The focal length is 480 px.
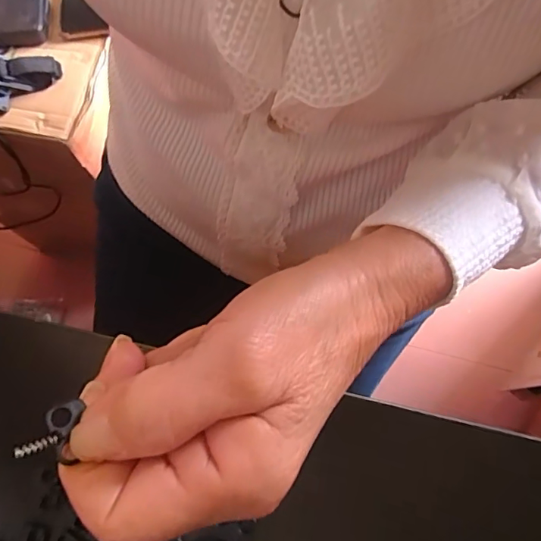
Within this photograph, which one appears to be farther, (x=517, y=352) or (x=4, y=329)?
(x=517, y=352)

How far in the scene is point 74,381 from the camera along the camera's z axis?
275 mm

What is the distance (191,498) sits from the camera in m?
0.136

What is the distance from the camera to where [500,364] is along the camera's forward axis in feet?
2.753

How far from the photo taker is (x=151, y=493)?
0.456 feet

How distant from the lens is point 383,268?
0.561 feet

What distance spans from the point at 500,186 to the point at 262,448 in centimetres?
13.9

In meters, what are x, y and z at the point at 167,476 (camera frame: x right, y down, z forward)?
(-0.029, 0.058, 0.140)

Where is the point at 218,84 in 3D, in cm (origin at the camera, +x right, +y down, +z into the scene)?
(-2.8, -10.3, 26.1)

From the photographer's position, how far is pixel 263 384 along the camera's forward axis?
0.445 feet

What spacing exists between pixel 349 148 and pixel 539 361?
25.22 inches

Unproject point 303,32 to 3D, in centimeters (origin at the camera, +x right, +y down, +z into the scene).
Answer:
(1.3, -8.9, 17.3)

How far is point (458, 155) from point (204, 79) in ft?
0.468

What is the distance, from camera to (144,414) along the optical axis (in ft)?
0.436

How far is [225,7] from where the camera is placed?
0.171 m

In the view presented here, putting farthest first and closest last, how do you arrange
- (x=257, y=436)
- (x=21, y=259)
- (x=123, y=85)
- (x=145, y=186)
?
1. (x=21, y=259)
2. (x=145, y=186)
3. (x=123, y=85)
4. (x=257, y=436)

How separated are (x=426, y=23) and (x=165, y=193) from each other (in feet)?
0.779

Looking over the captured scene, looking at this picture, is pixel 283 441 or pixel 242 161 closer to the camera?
pixel 283 441

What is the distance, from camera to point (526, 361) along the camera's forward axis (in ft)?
2.669

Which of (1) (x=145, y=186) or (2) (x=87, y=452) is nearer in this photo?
(2) (x=87, y=452)

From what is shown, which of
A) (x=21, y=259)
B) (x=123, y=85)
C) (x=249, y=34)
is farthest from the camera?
(x=21, y=259)

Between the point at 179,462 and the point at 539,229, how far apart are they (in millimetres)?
165

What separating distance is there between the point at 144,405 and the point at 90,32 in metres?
0.612
